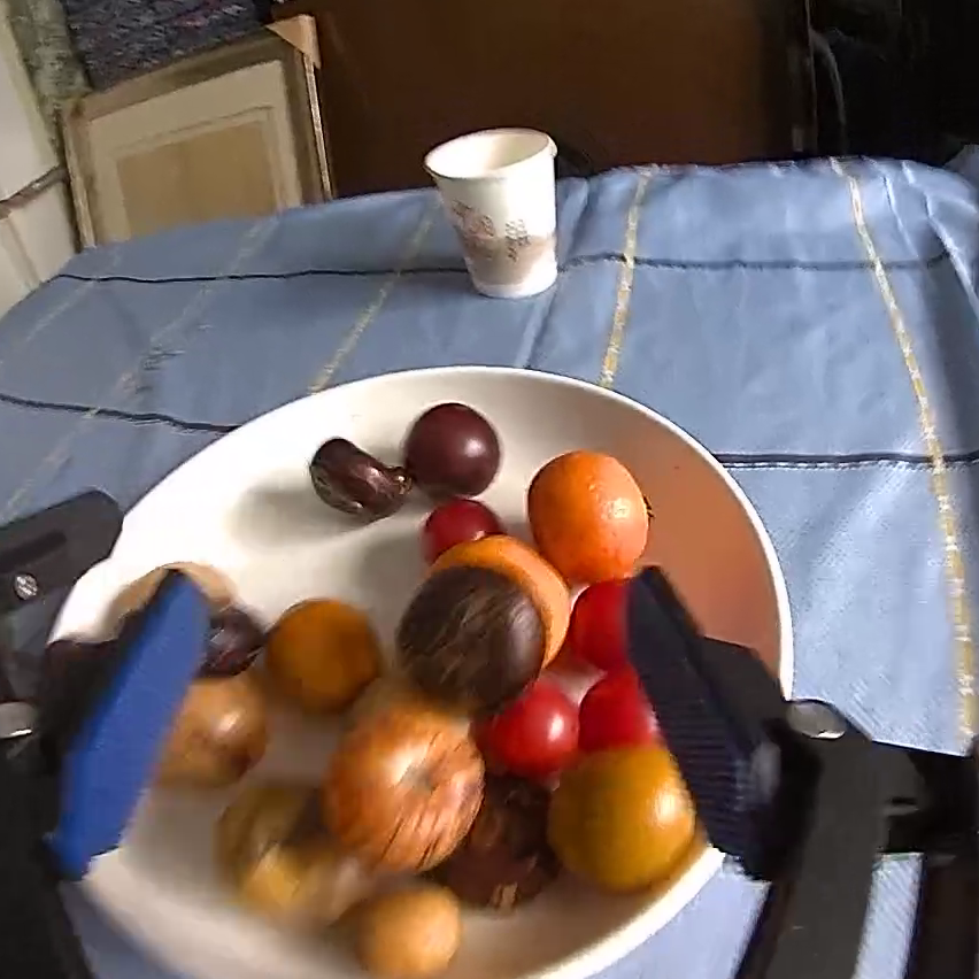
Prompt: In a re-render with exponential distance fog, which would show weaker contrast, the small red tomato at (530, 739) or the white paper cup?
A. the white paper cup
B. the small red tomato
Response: A

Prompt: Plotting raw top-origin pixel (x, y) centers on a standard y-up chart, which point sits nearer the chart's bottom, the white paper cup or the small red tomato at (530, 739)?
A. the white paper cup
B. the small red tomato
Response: A

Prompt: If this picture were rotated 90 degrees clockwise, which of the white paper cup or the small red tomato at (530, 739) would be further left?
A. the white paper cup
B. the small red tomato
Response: B

